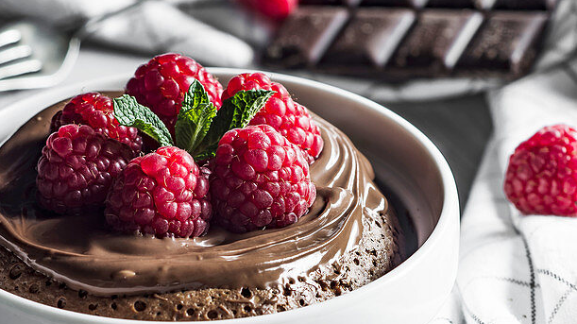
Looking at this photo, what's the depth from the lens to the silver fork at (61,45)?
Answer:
44.0 cm
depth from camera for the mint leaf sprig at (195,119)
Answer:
30.1 cm
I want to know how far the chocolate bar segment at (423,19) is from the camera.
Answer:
43.0 cm
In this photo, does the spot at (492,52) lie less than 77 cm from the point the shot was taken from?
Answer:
yes
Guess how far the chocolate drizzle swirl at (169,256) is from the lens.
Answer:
28.8 cm
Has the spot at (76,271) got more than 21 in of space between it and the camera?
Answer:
no
